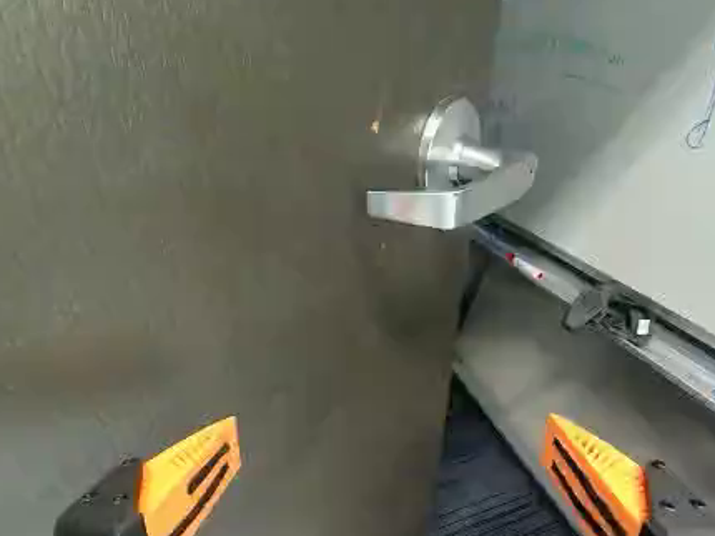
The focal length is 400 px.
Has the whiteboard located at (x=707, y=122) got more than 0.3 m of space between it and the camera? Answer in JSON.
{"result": true}
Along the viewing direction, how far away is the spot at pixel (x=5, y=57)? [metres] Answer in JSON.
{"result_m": 0.123}
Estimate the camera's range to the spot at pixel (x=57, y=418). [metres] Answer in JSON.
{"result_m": 0.148}
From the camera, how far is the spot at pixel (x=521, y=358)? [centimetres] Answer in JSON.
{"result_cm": 122.1}
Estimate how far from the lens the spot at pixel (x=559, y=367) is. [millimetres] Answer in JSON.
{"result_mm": 1059}
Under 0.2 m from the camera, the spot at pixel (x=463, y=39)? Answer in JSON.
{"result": false}
